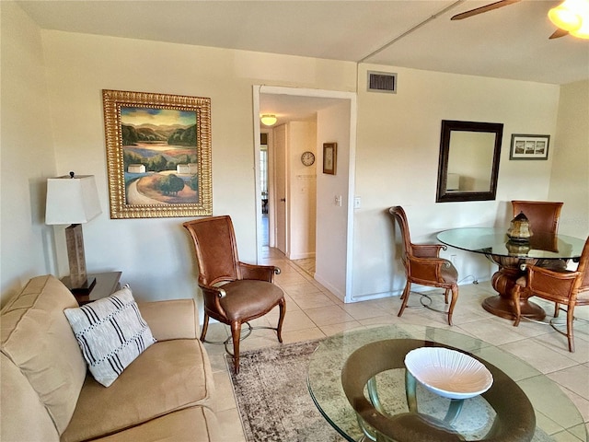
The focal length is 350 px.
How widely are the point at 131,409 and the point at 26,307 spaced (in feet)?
2.05

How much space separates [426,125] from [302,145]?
6.41ft

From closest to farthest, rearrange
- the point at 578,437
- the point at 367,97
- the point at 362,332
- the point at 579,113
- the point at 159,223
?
the point at 578,437
the point at 362,332
the point at 159,223
the point at 367,97
the point at 579,113

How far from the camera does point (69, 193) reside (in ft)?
6.88

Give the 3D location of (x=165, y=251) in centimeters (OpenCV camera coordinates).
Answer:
(-112, 27, 304)

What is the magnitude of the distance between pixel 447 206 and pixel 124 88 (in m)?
3.50

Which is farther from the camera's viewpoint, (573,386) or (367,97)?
(367,97)

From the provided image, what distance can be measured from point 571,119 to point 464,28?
2.81m

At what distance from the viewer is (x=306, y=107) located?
3.97 m

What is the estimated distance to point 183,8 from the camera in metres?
2.22

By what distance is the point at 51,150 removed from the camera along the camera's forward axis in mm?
2615

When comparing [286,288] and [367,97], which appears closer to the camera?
[367,97]

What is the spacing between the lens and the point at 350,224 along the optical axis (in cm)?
369

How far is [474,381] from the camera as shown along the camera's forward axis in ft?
5.22

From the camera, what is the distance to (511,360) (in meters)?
1.95

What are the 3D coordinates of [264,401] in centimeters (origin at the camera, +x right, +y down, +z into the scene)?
(-19, 112, 218)

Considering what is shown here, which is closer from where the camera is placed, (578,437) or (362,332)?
(578,437)

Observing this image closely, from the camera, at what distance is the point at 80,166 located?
2736mm

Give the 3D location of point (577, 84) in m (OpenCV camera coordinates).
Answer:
(3.38, -1.63, 4.20)

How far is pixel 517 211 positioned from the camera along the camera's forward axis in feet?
13.6

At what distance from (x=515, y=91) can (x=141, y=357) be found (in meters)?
4.72

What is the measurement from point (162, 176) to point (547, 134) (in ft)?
15.1

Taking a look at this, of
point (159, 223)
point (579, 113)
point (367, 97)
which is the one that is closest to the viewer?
point (159, 223)
